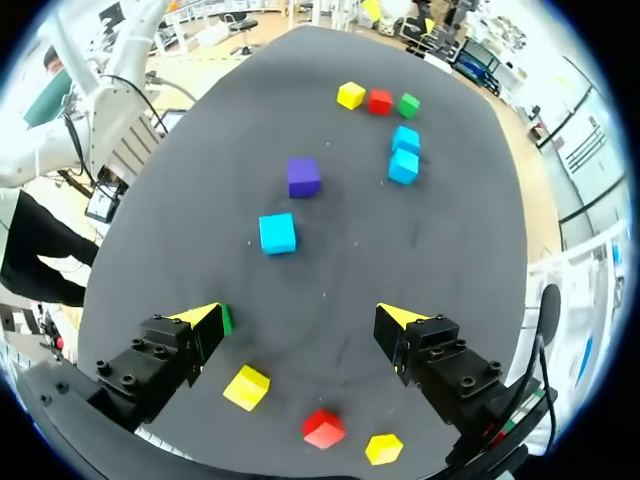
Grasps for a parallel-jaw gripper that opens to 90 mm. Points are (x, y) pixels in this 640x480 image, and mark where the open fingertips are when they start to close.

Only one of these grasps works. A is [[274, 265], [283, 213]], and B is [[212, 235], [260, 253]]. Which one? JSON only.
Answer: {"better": "A", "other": "finger_hits_object"}

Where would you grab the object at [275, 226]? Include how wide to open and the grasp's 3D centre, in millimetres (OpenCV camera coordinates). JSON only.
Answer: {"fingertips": [[253, 241], [304, 235]], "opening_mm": 52, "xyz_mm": [-27, 6, 209]}

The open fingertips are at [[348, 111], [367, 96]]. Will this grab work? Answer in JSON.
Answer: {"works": false, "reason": "blocked"}

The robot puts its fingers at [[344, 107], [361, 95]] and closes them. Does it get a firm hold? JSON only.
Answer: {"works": true}

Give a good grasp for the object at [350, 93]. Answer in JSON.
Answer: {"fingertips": [[336, 92], [360, 109]]}

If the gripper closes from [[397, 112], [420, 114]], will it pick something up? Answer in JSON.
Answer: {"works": true}

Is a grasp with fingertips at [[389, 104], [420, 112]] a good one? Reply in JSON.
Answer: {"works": true}

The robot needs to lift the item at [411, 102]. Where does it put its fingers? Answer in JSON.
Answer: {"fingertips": [[394, 101], [419, 117]]}

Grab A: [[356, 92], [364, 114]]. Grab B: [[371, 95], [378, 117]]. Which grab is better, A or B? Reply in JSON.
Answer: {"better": "B", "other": "slips"}

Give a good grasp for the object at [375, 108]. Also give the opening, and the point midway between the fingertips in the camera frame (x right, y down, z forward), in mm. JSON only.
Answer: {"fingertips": [[363, 91], [394, 123]], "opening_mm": 85, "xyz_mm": [117, -205, 284]}

